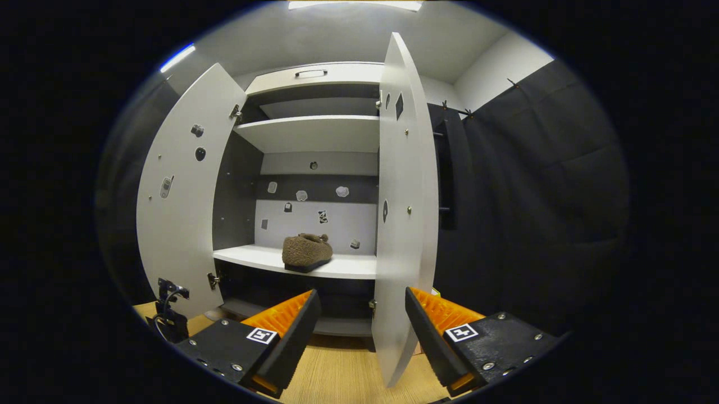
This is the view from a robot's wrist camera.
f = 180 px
Input: depth of the spot at pixel (403, 227)
Output: 19 cm
Input: Distance from the spot at pixel (454, 103) to the spot at pixel (382, 337)?
Output: 204 cm
Input: Which of these is closer to the viewer: the spot at pixel (236, 119) or the spot at pixel (366, 162)?
Output: the spot at pixel (236, 119)
Input: How distant is the spot at pixel (366, 162) from the spot at pixel (403, 227)?
Output: 56 cm
Input: From where this photo was taken, how far away is the spot at pixel (454, 103)?
Output: 135 cm
Input: Would you say the spot at pixel (350, 274) lies more than 100 cm from where the camera is? (yes/no)
Output: no
Input: The spot at pixel (382, 337) — depth?
Output: 23 cm
Input: How far back from the lens is the spot at pixel (359, 146)?
Output: 64 cm
